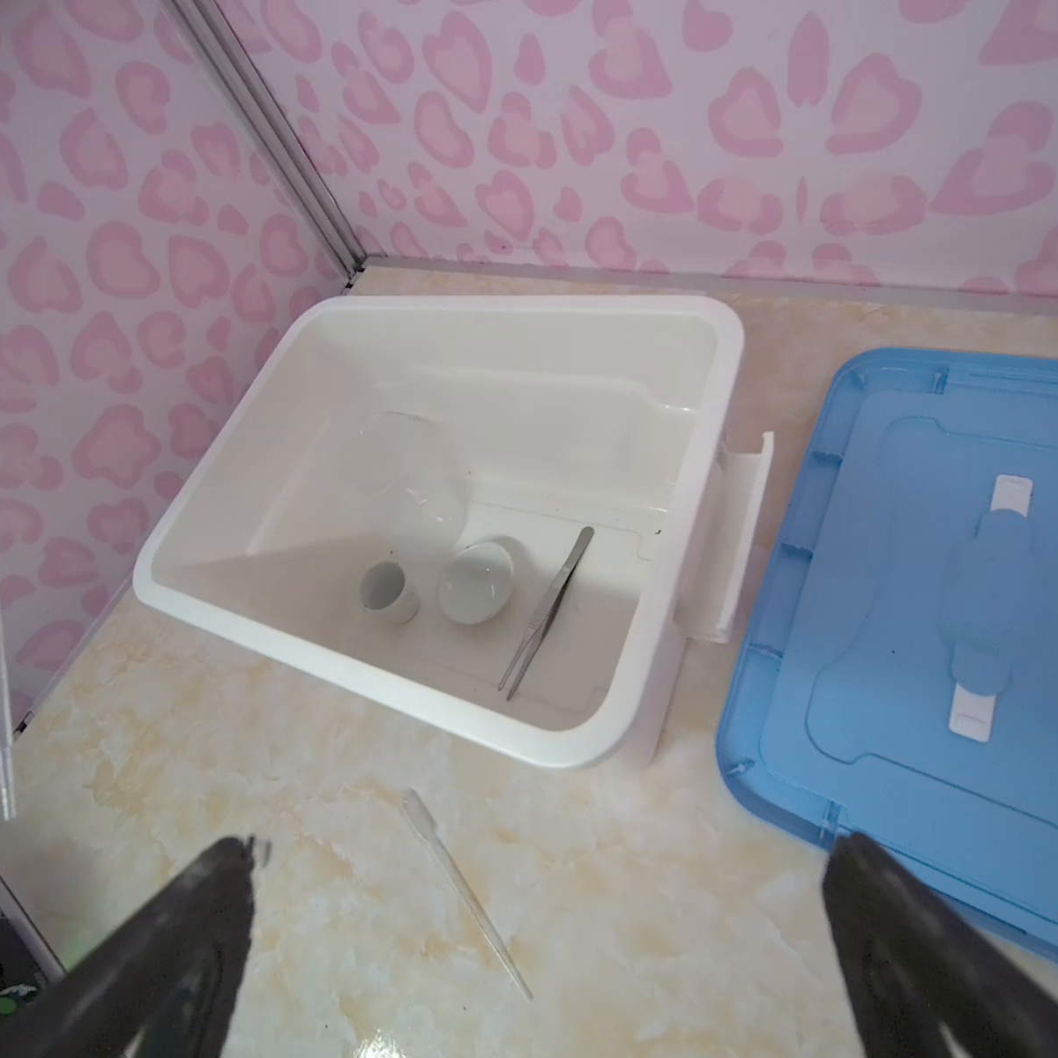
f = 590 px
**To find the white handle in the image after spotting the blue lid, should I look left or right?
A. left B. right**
A

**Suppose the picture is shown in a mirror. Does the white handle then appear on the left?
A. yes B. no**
A

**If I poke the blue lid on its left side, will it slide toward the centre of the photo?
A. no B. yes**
A

